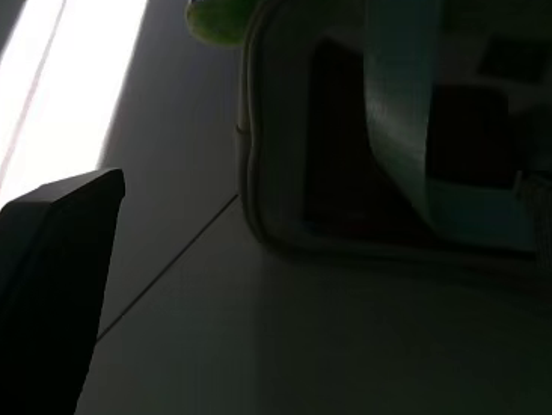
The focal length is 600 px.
[request] How far do you reckon point (246,141) is from point (233,254) (centimetres)?
[reply] Looks like 7.2 centimeters.
[request] depth of point (246,141)
(Unit: centimetres)
[reply] Around 23.9 centimeters.
[request] What's the depth of point (251,6) in this frame (centimetres)?
[reply] That's 21.6 centimeters.
[request] What is the depth value of point (145,26) (centimetres)?
[reply] Maybe 39.2 centimeters.
